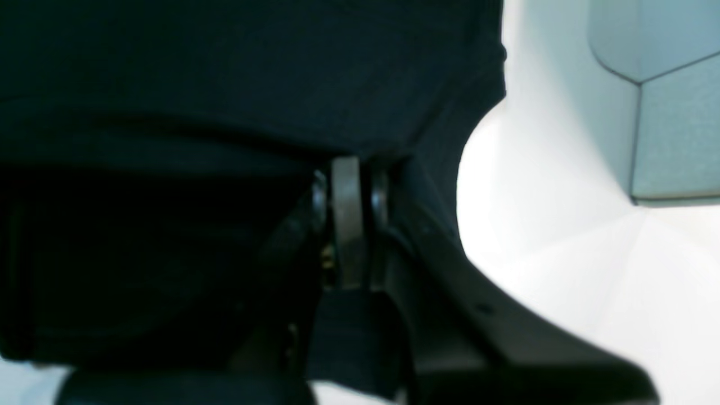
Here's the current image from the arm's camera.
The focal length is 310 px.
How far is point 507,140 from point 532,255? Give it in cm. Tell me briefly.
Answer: ~8.5 cm
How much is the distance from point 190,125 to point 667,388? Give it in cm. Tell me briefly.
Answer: It's about 40.5 cm.
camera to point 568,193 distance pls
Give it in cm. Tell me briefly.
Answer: It's 23.6 cm away.
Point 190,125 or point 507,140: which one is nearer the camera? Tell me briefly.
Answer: The closer one is point 190,125.
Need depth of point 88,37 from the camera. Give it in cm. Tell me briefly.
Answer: The depth is 14.6 cm.
